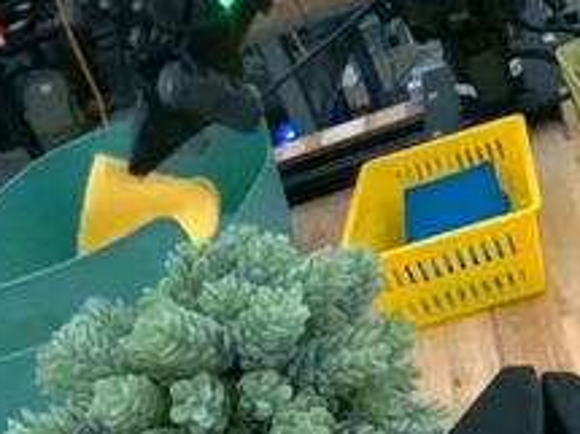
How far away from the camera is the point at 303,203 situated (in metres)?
0.752

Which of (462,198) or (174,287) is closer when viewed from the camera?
(174,287)

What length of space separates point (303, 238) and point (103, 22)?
0.222 metres

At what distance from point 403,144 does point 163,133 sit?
22.3 centimetres

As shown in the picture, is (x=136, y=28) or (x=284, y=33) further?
(x=284, y=33)

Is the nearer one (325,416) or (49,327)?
(325,416)

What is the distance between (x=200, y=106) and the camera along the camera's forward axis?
52.5cm

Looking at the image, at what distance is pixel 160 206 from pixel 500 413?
531mm

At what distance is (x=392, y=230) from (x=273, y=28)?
4.896 ft

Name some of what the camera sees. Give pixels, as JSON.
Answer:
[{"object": "bin", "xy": [1, 289]}]

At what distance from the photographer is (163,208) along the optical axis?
23.82 inches

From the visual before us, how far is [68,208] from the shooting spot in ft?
2.315

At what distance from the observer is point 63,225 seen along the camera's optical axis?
698 millimetres

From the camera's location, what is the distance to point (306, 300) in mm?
290

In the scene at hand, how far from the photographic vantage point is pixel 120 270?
1.486 feet

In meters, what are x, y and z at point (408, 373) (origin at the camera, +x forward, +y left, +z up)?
(0.300, -0.041, -0.054)

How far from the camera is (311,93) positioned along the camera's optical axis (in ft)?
6.909

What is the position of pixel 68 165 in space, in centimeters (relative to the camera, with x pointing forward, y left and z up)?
(71.0, 16.3, 3.8)
